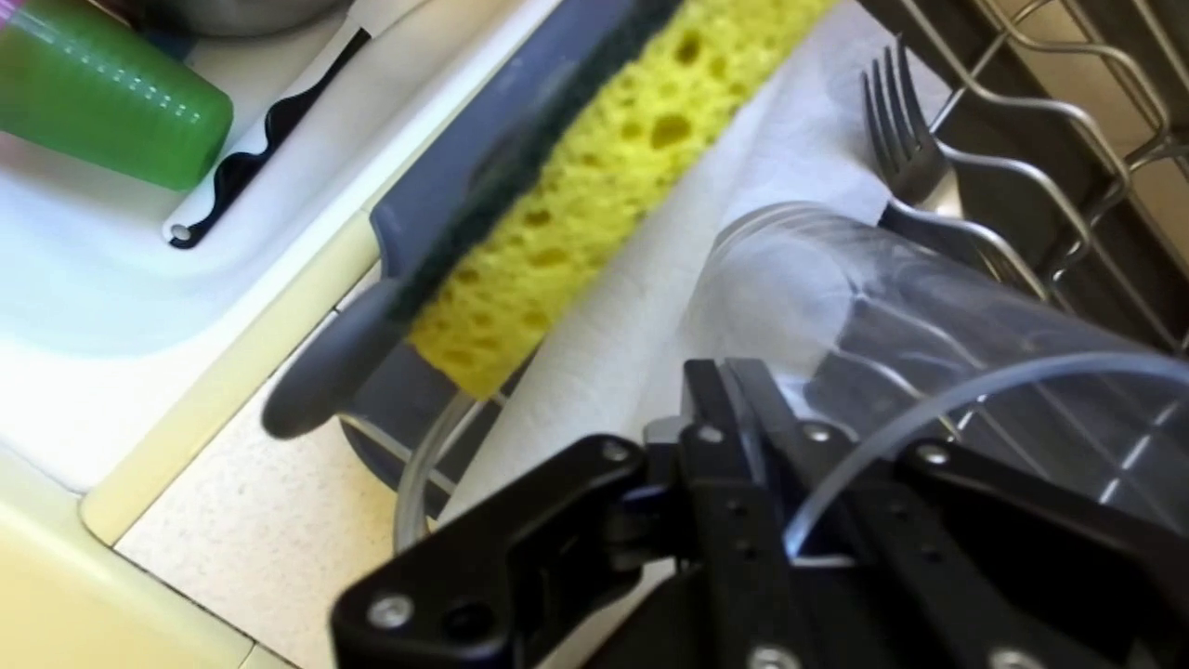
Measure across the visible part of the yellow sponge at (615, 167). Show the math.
Actual size ≈ 1.6 cm
Edge pixels: (570, 128), (658, 204)
Apparent size = √((658 - 570)² + (204 - 128)²) = 116 px
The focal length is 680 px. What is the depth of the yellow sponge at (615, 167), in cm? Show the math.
Distance from the camera = focal length × actual size / apparent size = 680 × 1.6 / 116 = 9.4 cm
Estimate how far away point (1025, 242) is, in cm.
29.2
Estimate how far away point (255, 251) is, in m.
0.383
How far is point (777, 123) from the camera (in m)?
0.246
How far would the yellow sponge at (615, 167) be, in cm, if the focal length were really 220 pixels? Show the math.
Distance from the camera = focal length × actual size / apparent size = 220 × 1.6 / 116 = 3.0 cm
